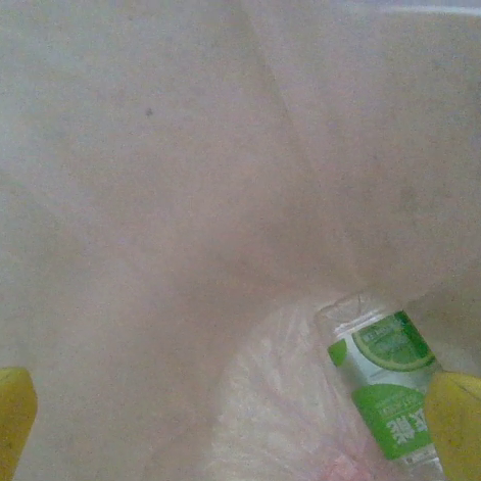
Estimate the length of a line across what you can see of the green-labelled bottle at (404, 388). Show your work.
Physical size: about 5.3 cm
Edge pixels: (359, 413), (438, 370)
Size in the image = sqrt((438 - 359)^2 + (413 - 370)^2) = 90 px
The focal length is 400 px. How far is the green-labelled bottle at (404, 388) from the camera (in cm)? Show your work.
Distance = focal length * physical size / size in the image = 400 * 5.3 / 90 = 23.6 cm
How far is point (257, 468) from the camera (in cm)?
29.2
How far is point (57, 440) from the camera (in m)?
0.185
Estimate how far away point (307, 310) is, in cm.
30.4
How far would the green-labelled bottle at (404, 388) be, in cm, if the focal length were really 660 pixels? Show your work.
Distance = focal length * physical size / size in the image = 660 * 5.3 / 90 = 38.9 cm
